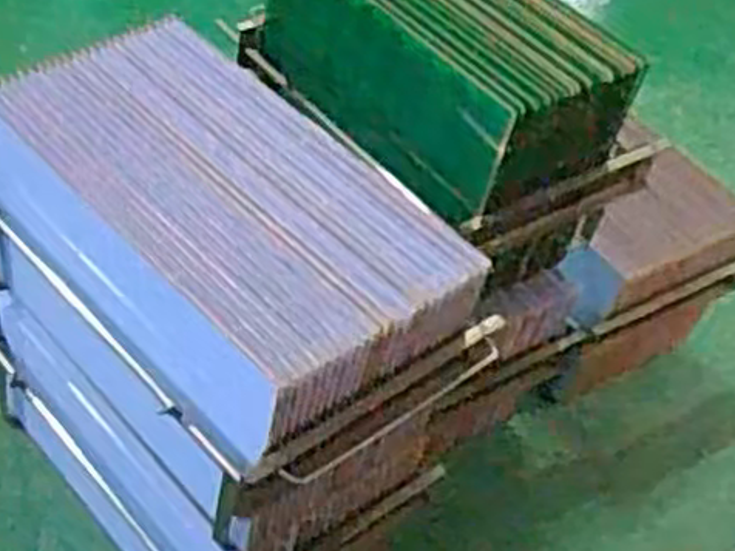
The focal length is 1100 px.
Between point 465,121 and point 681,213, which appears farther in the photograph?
point 681,213

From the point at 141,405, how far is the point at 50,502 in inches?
13.27

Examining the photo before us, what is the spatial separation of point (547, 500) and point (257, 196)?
3.341ft

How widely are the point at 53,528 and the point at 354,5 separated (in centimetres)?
99.9

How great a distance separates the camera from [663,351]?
7.558 ft

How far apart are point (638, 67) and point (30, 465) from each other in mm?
1182

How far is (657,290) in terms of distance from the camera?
2.084 metres

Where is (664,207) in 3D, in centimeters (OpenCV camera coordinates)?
(53.1, -12.1, 210.0)

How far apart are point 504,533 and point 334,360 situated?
949 mm

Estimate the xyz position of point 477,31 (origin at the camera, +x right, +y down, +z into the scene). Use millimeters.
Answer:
(161, -363, 1704)

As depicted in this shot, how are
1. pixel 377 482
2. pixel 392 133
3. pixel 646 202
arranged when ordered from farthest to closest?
pixel 646 202
pixel 392 133
pixel 377 482

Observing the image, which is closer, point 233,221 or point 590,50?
point 233,221

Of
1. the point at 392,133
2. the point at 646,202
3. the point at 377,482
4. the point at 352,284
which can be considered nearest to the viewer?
the point at 352,284

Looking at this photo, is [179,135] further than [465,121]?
No

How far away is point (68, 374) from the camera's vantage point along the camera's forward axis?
5.614 feet

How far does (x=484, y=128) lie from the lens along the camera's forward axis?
5.589 feet

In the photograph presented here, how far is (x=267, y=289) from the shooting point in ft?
4.326

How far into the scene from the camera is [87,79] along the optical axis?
4.758ft

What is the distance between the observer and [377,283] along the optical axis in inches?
53.03

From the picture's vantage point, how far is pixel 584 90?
64.08 inches

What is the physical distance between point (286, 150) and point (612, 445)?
1.096 m

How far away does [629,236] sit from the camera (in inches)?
80.55

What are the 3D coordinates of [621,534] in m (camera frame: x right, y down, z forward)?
(0.458, 0.473, 2.073)
